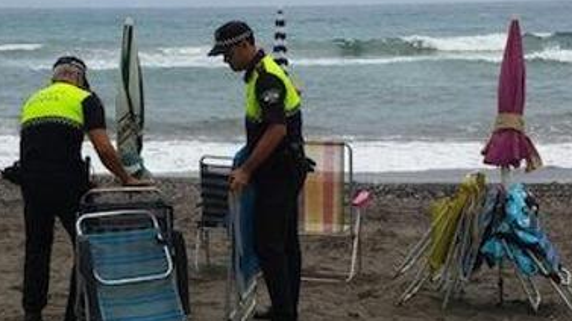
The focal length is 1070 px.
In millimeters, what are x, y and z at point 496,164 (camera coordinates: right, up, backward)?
(1200, -23, -6163)

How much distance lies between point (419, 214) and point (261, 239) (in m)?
4.88

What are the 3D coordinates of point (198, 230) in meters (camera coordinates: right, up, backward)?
(-0.69, -0.55, -8.33)

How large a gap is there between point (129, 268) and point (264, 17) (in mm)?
71624

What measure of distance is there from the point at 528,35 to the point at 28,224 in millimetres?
38236

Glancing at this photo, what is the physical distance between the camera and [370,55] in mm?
35912

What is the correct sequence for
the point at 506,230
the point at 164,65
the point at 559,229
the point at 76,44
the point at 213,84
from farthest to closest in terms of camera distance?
the point at 76,44
the point at 164,65
the point at 213,84
the point at 559,229
the point at 506,230

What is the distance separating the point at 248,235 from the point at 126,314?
2.59ft

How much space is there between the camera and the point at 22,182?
5473 mm

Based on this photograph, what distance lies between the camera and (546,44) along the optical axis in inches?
1550

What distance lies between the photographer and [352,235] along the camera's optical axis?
8.37 meters

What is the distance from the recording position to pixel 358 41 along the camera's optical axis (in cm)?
3623

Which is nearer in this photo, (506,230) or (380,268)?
(506,230)

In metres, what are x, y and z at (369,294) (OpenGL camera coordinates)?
(0.52, -0.84, -6.69)

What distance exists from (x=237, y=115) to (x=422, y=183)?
360 inches

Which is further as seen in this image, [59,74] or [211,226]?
[211,226]

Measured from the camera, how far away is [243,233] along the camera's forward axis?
569 centimetres

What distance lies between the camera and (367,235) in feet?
29.0

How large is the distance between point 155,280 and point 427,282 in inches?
79.9

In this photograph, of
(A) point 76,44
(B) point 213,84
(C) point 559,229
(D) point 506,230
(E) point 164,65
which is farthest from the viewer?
(A) point 76,44

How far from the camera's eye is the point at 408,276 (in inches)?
284

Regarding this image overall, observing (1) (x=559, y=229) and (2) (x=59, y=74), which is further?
(1) (x=559, y=229)

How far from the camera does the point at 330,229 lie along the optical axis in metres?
7.86
